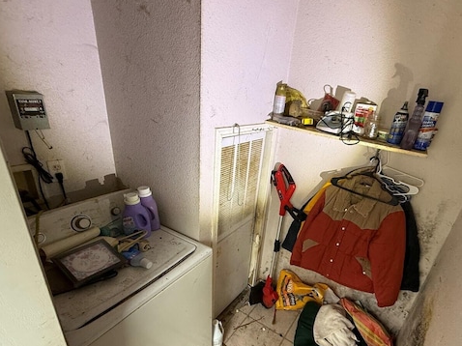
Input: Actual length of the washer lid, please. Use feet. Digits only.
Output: 1.7
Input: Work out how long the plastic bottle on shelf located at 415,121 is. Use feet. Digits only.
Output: 0.9
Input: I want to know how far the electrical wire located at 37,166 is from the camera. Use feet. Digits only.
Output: 3.8
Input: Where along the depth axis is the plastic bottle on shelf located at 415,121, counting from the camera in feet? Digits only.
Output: 4.1
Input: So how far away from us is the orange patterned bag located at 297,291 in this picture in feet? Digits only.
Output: 6.1
